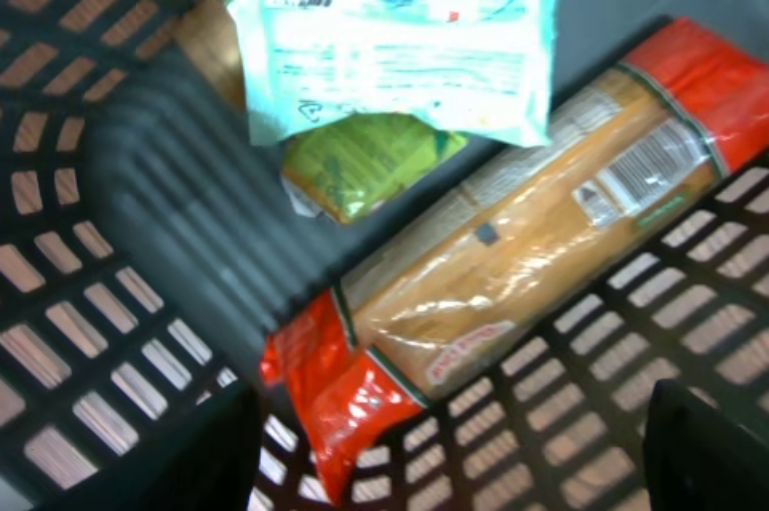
1. How far the fingers are from the basket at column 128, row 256?
approx 23.2 cm
2. Is the gap between the fingertips and the barcode at column 657, row 162 smaller than 30 cm? Return a boolean.
true
3. how much do i slide the jaws over and up or down so they're lined up on the teal packet at column 395, row 29
Move 1.8 cm to the left and 5.3 cm up.
4. Test item: indicate whether the green packet at column 366, row 157 is located left or right of the gripper.
Going by the photo, left.
